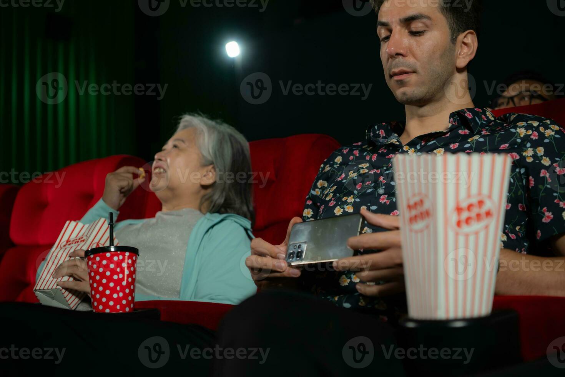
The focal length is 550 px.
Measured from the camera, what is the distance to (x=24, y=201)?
7.73ft

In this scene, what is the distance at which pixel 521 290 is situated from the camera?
877mm

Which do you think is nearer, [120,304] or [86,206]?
[120,304]

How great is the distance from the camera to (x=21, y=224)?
234 centimetres

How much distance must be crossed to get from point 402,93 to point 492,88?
33.9 inches

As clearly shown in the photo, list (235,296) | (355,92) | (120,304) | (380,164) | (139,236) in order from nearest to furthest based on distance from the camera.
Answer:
(120,304) < (380,164) < (235,296) < (139,236) < (355,92)

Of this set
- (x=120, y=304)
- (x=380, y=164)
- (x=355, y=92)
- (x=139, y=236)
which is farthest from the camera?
(x=355, y=92)

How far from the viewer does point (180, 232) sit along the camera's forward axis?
1.71m

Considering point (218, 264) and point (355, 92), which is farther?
point (355, 92)

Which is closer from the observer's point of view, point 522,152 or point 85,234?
point 522,152

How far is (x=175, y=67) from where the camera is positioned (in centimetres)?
280

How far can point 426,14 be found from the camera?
46.9 inches

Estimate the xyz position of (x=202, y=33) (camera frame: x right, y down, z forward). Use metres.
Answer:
(-0.39, -0.76, 2.68)

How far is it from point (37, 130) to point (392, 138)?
7.72 ft

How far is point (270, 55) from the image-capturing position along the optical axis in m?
2.37

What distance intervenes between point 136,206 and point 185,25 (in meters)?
1.10

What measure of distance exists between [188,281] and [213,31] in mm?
1465

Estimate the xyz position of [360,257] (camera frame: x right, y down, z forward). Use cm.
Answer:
(11, 10, 79)

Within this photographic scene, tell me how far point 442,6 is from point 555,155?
0.41 metres

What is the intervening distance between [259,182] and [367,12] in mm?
799

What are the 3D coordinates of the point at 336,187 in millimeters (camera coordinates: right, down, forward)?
(120, -1, 1230)

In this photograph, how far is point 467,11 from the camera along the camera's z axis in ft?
4.09

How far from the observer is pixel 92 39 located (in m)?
3.02
